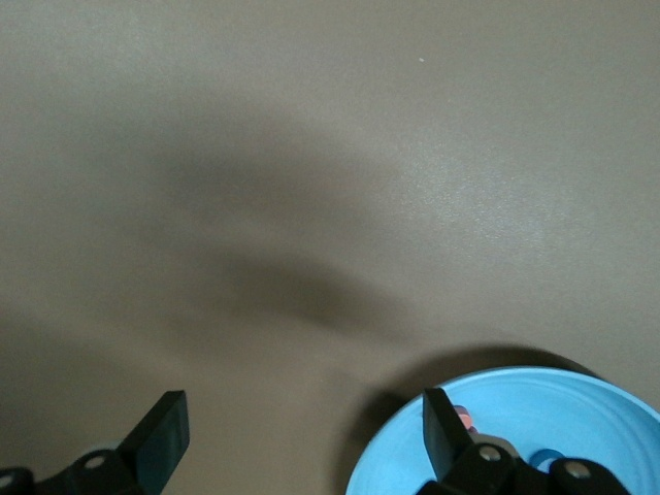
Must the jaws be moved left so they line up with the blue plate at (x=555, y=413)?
no
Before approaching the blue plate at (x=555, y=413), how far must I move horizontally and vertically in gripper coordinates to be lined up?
right: 13.9 cm; down: 4.1 cm
